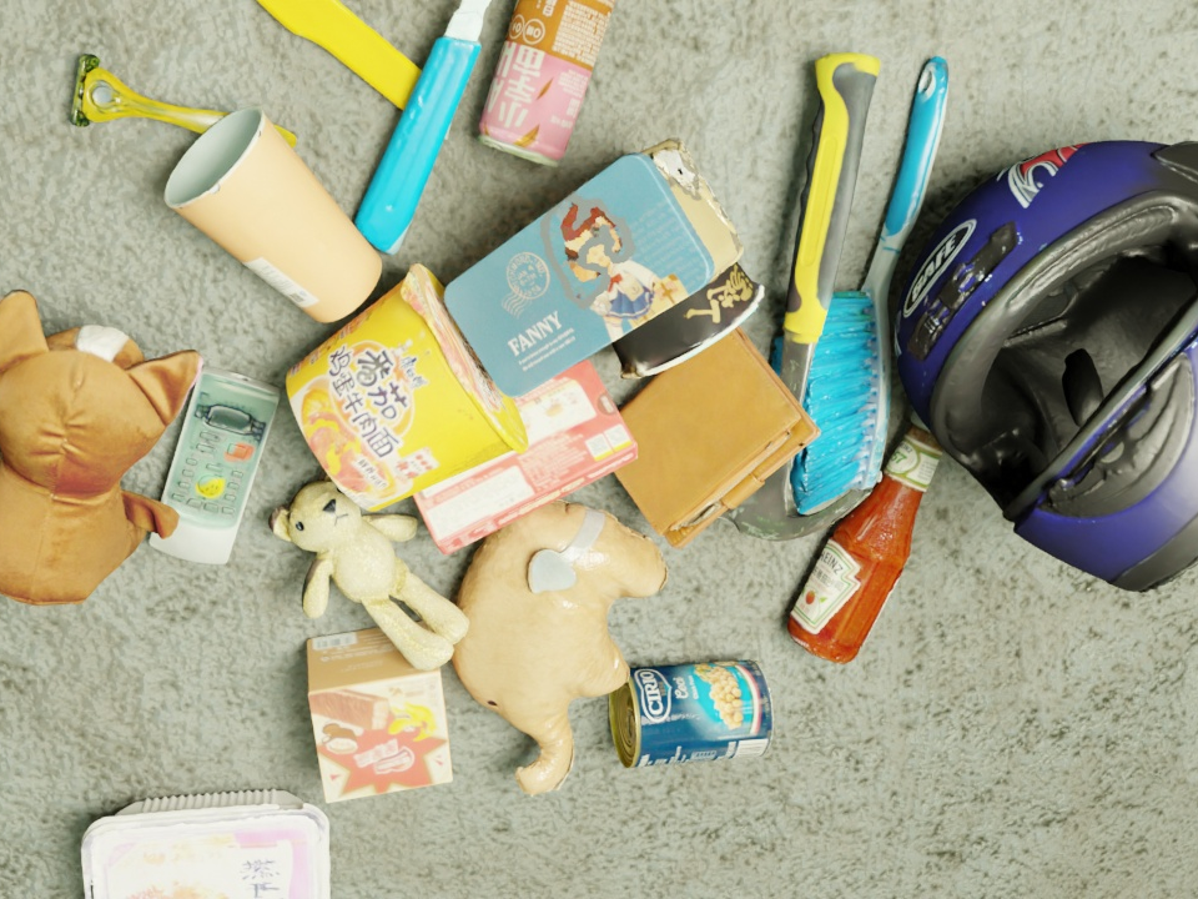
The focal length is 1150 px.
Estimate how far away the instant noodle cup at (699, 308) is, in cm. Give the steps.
Edge pixels: (675, 141), (632, 379)
Actual size ≈ 15.8 cm
Size in pixels = √((675 - 632)² + (379 - 141)²) = 242 px
Depth = focal length × actual size / size in pixels = 1150 × 15.8 / 242 = 75.1 cm
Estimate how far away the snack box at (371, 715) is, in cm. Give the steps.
Edge pixels: (367, 628), (394, 792)
Actual size ≈ 12.1 cm
Size in pixels = √((394 - 367)² + (792 - 628)²) = 166 px
Depth = focal length × actual size / size in pixels = 1150 × 12.1 / 166 = 83.8 cm
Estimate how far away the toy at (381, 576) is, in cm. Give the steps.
Edge pixels: (270, 525), (468, 620)
Actual size ≈ 15.1 cm
Size in pixels = √((468 - 270)² + (620 - 525)²) = 220 px
Depth = focal length × actual size / size in pixels = 1150 × 15.1 / 220 = 78.9 cm
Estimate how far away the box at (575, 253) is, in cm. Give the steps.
Edge pixels: (467, 343), (711, 190)
Actual size ≈ 17.3 cm
Size in pixels = √((711 - 467)² + (343 - 190)²) = 288 px
Depth = focal length × actual size / size in pixels = 1150 × 17.3 / 288 = 69.1 cm
